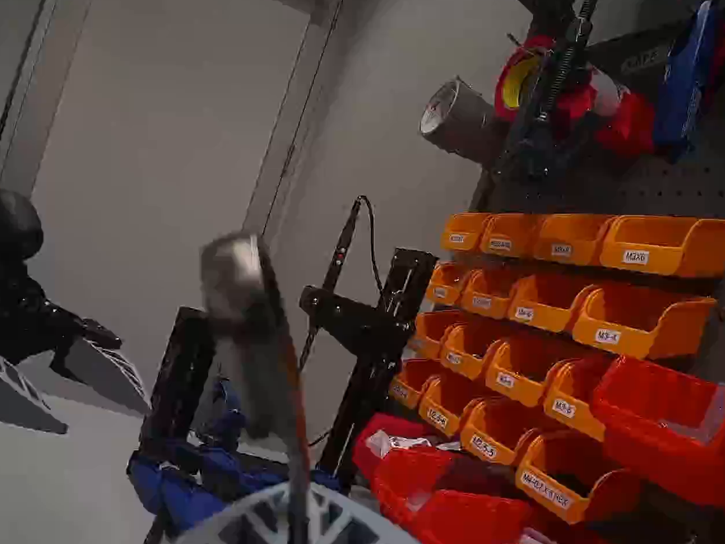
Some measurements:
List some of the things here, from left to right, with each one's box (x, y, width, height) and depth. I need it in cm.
- red plastic bin: [353, 413, 84, 69]; 66.1 cm
- orange plastic bin: [408, 310, 60, 50]; 78.4 cm
- orange plastic bin: [439, 317, 70, 63]; 72.4 cm
- orange plastic bin: [461, 396, 88, 70]; 62.2 cm
- orange plastic bin: [483, 332, 103, 76]; 62.9 cm
- orange plastic bin: [506, 271, 89, 62]; 61.7 cm
- orange plastic bin: [516, 430, 125, 94]; 54.4 cm
- orange plastic bin: [533, 214, 80, 51]; 57.7 cm
- orange plastic bin: [543, 355, 71, 86]; 53.3 cm
- orange plastic bin: [570, 283, 146, 76]; 53.1 cm

